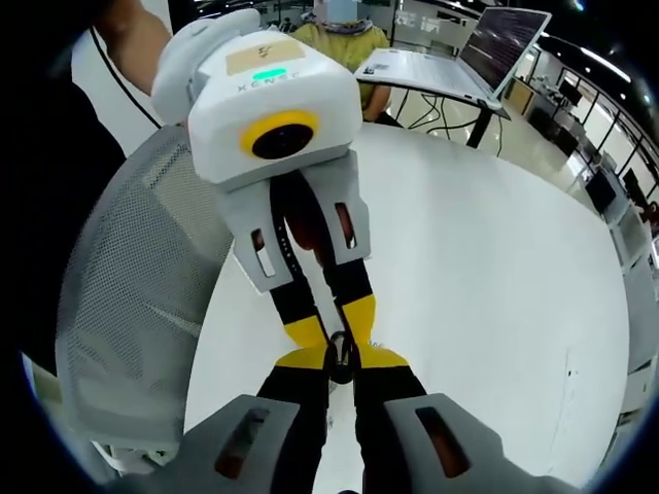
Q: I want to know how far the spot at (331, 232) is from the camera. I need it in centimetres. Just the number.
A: 11.8
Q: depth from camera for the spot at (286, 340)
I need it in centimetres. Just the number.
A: 21.7
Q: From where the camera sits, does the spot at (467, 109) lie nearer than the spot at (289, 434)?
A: No.
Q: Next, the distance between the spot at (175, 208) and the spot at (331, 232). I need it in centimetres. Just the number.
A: 24.9
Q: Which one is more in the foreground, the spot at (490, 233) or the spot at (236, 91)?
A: spot at (236, 91)
